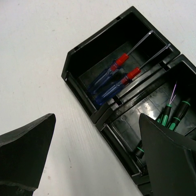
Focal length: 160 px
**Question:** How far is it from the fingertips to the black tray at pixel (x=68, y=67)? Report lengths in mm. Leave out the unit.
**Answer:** 176

